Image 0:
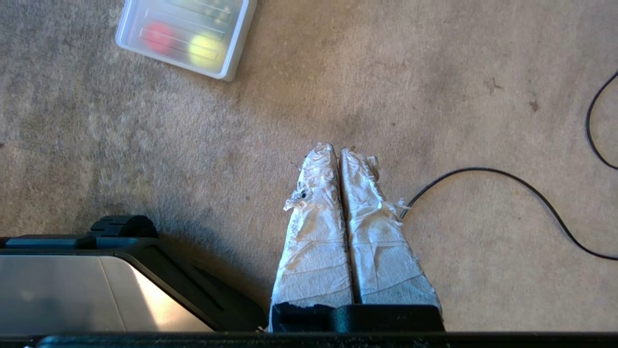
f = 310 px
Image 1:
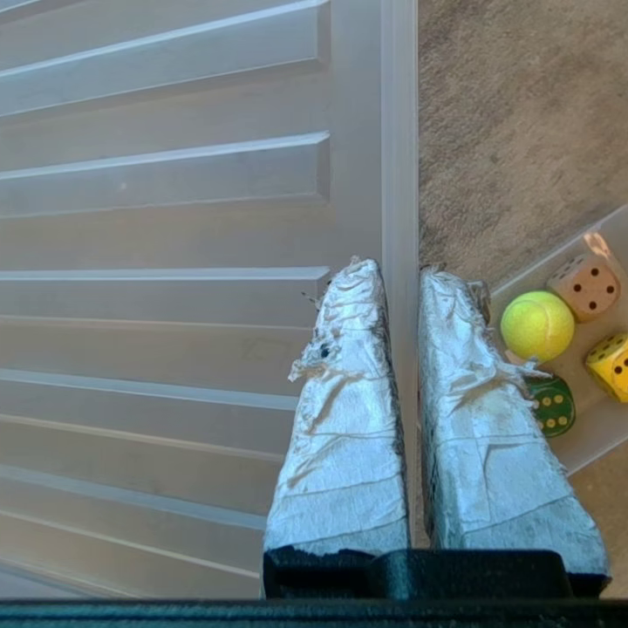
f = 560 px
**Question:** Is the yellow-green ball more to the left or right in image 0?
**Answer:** left

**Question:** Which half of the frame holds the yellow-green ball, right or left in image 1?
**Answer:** right

